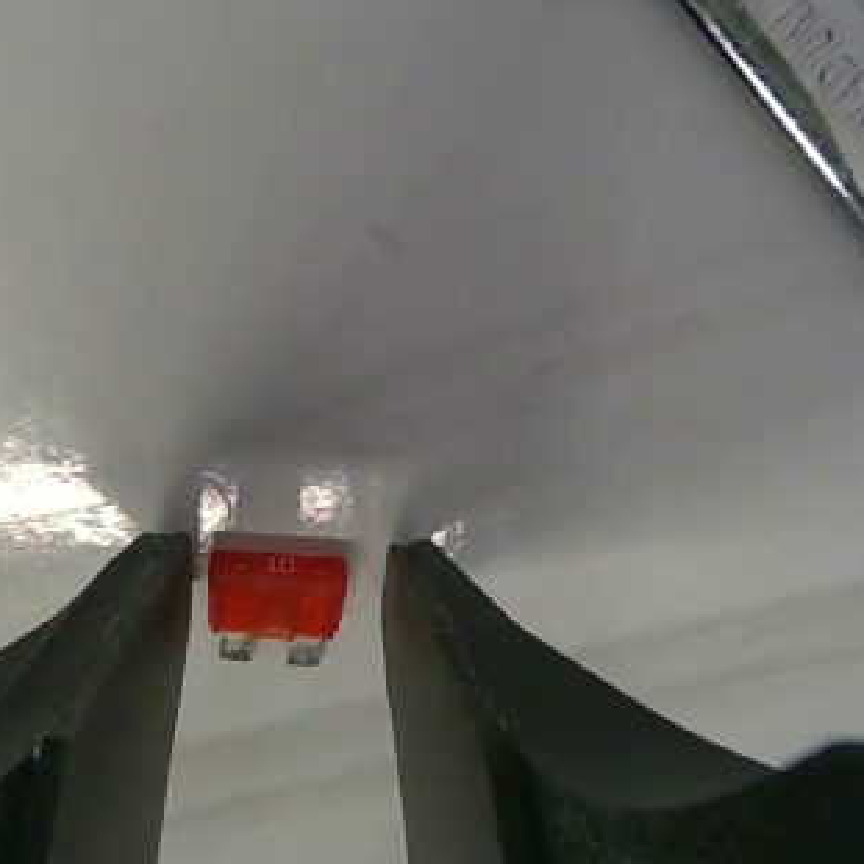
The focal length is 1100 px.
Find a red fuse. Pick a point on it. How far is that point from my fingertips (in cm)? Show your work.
Where the fingertips would meet: pixel (263, 559), depth ≈ 14.9 cm
Red fuse: pixel (276, 584), depth ≈ 14.8 cm
Ahead = object depth − fingertip depth = 14.8 − 14.9 = -0.1 cm
Right of the fingertips ≈ 0.2 cm
Down from the fingertips ≈ 0.3 cm
Distance = √(ahead² + right² + down²) = √((-0.1)² + 0.2² + 0.3²) = 0.4 cm
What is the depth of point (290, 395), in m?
0.14
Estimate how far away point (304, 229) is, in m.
0.13
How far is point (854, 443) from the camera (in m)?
0.14
